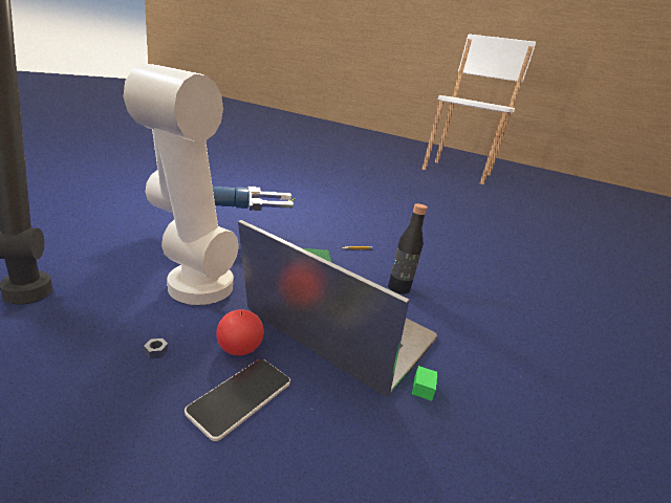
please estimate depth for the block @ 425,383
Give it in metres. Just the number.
0.653
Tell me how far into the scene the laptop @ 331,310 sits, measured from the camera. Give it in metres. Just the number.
0.629
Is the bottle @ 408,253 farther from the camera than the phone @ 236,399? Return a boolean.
true
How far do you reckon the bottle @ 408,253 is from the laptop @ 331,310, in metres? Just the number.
0.359
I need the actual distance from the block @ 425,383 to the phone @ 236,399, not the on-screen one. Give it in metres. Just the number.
0.317
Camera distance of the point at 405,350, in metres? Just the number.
0.748
